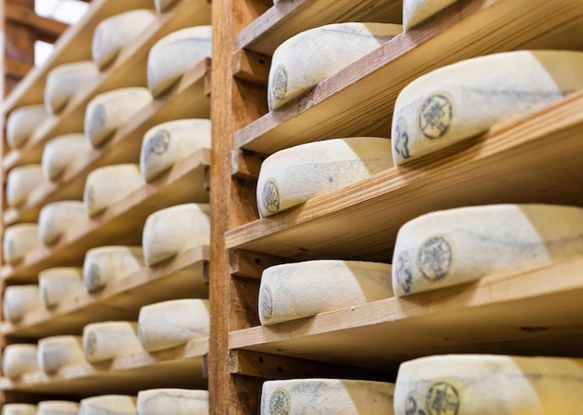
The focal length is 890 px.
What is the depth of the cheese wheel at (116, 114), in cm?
199.8
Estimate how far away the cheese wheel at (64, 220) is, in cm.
219.3
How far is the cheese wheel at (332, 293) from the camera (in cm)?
121.9
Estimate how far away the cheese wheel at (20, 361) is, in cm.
235.4
